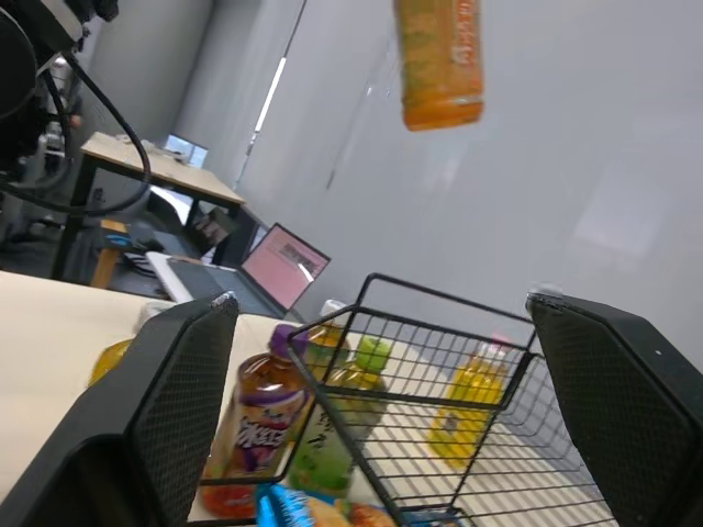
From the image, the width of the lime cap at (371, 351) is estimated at 0.028 meters.
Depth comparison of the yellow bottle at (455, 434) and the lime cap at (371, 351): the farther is the yellow bottle.
